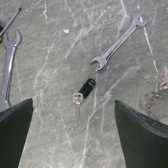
**I'm checking: the spot at pixel [45, 125] further than 430 millimetres from the camera? (yes/no)**
no

**Find out if the spot at pixel [163, 24] is farther than 200 millimetres from the camera
(yes/no)**
yes

**How far does the camera sit from the spot at pixel [154, 27]? Report lengths in mm.**
350

**What is the distance between the spot at pixel [152, 62] and the spot at pixel [154, 27], measured point to point? Report lengths in mm.**
83

**How distant is the spot at pixel [47, 146] from the spot at pixel [45, 125]? Report lengths in mm.**
46

